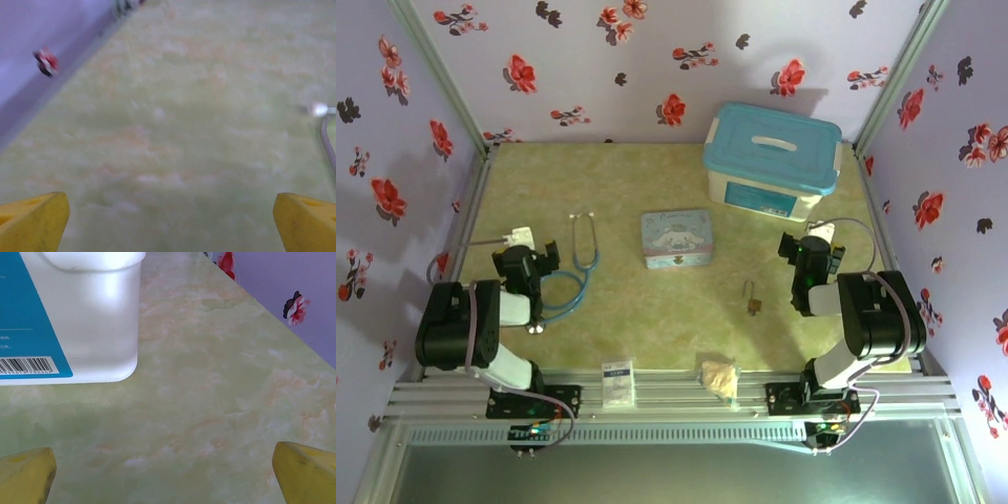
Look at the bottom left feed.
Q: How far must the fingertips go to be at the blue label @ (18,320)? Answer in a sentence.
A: That's about 110 millimetres.
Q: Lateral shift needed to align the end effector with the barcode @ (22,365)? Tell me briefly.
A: For the barcode @ (22,365): 101 millimetres left.
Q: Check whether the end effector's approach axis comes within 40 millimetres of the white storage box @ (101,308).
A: no
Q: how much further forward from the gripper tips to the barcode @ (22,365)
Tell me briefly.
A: Looks like 74 millimetres.
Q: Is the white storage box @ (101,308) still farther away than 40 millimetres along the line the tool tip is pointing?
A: yes
